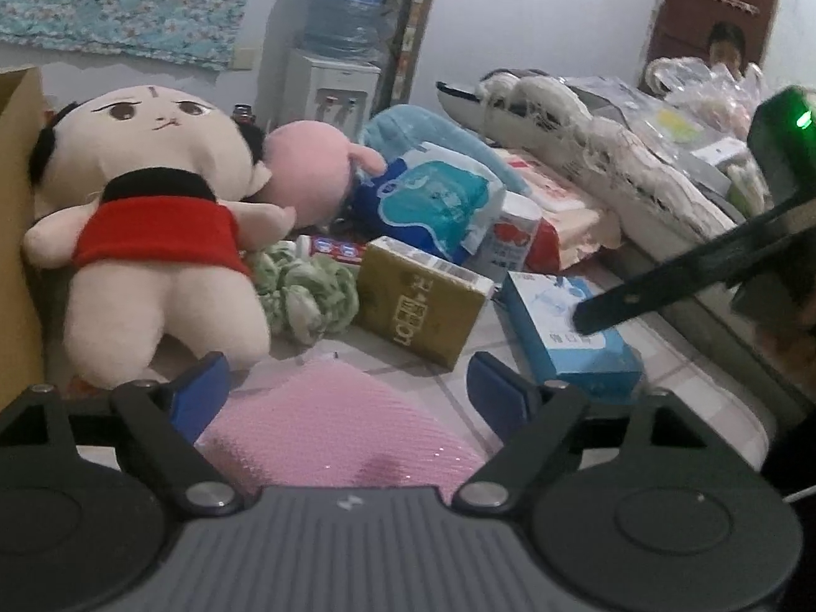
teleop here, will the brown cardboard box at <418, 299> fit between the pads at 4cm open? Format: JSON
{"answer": false}
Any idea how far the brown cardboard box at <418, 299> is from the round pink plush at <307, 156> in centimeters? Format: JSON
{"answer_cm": 13.7}
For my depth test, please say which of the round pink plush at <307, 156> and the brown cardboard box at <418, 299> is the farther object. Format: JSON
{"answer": "round pink plush"}
